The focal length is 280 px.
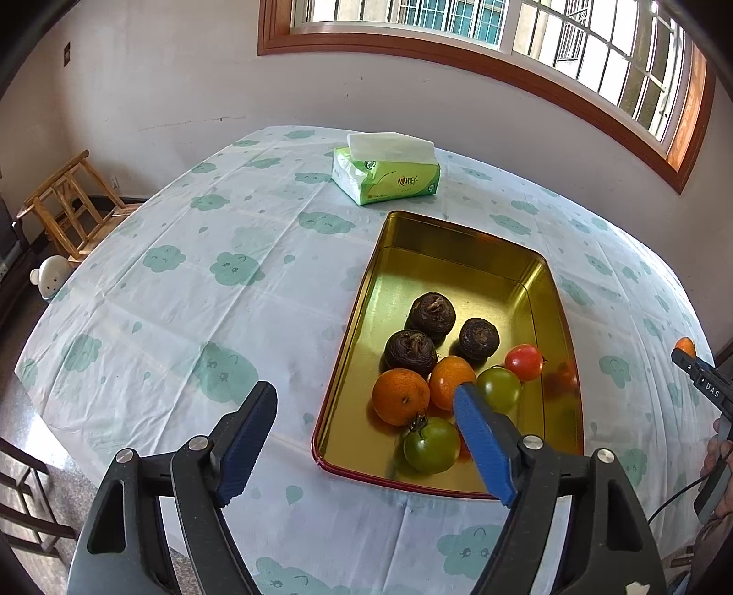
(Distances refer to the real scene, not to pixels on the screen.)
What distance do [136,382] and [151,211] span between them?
29.6cm

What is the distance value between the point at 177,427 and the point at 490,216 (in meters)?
0.461

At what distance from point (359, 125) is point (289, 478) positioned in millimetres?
907

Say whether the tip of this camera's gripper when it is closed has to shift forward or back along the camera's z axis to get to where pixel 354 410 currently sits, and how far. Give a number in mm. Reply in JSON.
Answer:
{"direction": "forward", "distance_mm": 60}

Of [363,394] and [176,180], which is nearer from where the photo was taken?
[363,394]

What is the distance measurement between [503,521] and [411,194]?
1.294ft

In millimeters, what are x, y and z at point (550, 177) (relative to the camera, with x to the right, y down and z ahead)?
(578, -415, 666)

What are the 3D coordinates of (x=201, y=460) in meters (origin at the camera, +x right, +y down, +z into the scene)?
(-0.046, 0.042, 0.062)

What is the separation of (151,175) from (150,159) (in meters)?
0.110

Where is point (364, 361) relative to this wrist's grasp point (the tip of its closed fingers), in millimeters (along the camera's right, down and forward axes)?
(0, 4, 85)

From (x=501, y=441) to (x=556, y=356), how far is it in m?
0.176

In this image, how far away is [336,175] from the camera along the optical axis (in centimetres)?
37.7

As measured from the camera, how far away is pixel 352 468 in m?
0.164

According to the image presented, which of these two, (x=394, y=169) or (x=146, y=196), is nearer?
(x=394, y=169)

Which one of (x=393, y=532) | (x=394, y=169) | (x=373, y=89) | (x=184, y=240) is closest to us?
(x=393, y=532)

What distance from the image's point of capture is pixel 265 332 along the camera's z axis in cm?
22.3

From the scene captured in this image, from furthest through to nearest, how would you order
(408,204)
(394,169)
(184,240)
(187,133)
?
(187,133), (408,204), (394,169), (184,240)

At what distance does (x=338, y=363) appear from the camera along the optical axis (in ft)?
0.517

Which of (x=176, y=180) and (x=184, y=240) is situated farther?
(x=176, y=180)

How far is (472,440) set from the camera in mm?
89

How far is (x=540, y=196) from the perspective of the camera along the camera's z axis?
48.6 centimetres

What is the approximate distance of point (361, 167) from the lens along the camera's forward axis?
1.091 ft

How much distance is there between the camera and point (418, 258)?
296 millimetres

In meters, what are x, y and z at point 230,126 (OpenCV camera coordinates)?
(-0.518, -0.715, 0.829)

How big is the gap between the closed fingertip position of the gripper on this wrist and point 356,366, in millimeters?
82

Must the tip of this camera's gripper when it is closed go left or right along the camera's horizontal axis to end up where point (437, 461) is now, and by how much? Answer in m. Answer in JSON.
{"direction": "right", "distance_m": 0.043}

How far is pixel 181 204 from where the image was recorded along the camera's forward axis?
33.8cm
